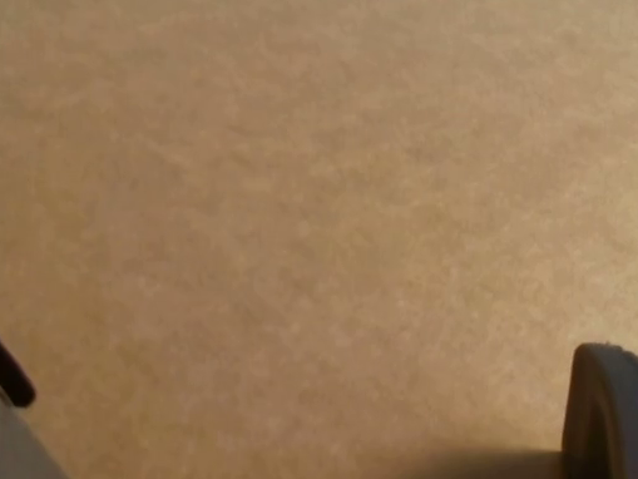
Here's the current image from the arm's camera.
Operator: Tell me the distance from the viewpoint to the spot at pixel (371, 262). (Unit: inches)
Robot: 5.5 inches.
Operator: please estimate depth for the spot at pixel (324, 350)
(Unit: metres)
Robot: 0.125 metres.
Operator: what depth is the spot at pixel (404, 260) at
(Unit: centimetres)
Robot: 14.1 centimetres.
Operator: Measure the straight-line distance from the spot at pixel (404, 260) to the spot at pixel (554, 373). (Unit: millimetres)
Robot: 33 millimetres.
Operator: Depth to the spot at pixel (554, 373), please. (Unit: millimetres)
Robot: 130 millimetres.
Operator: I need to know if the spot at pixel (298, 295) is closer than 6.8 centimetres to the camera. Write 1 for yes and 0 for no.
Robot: 0
